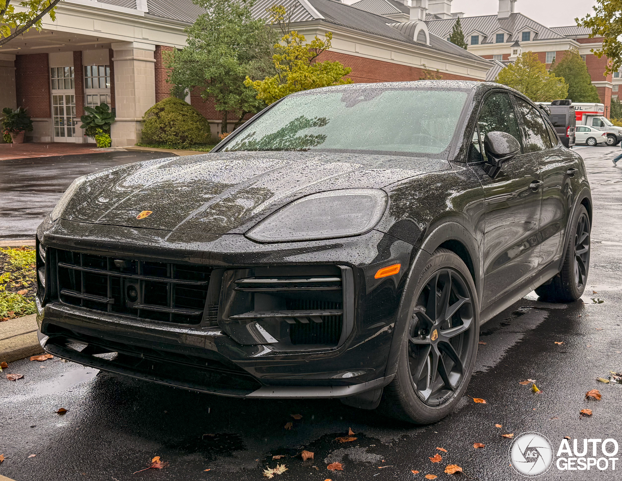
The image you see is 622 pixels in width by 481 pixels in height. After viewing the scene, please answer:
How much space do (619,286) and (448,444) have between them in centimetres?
418

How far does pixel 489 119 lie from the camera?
422 cm

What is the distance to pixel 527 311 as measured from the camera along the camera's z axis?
5.57 m

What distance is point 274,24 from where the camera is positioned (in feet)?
97.1

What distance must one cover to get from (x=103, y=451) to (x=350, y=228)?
1546 mm

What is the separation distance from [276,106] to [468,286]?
2200 mm

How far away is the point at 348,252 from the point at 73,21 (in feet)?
89.1

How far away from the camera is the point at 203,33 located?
28.2 meters

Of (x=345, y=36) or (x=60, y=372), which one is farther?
(x=345, y=36)

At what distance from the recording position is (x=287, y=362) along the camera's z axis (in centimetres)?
264

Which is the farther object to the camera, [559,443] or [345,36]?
[345,36]

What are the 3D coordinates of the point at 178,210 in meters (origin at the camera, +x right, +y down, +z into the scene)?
(-0.60, -0.14, 2.93)

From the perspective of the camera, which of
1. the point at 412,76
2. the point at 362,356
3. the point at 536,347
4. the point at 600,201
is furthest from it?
the point at 412,76

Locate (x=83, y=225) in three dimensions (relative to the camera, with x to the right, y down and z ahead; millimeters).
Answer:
(-1071, -70, 3023)

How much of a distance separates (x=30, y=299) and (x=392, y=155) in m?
3.27

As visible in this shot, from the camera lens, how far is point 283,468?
282 centimetres

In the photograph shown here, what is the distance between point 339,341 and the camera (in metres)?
2.66

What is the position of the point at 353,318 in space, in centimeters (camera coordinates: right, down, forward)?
(18, 32, 264)

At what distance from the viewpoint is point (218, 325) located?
263 centimetres

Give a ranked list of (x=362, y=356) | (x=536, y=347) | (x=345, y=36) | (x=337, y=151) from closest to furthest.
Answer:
(x=362, y=356)
(x=337, y=151)
(x=536, y=347)
(x=345, y=36)

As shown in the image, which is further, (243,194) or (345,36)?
(345,36)

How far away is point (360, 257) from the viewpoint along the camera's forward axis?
2.65m

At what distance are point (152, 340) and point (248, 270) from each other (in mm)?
525
